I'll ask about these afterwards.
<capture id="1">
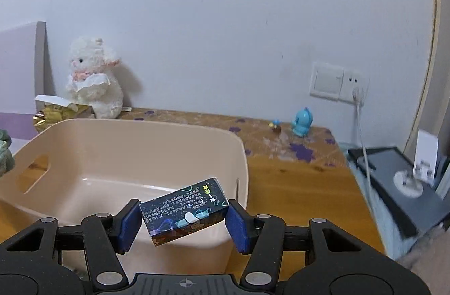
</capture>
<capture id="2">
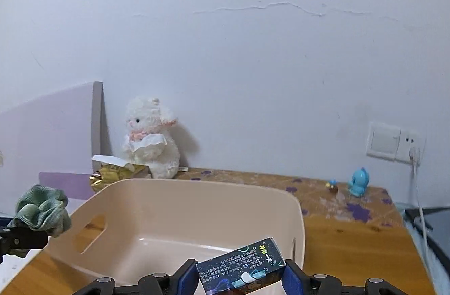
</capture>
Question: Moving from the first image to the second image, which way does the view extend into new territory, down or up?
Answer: up

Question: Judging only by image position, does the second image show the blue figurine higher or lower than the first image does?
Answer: lower

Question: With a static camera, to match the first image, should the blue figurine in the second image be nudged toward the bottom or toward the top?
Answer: toward the top

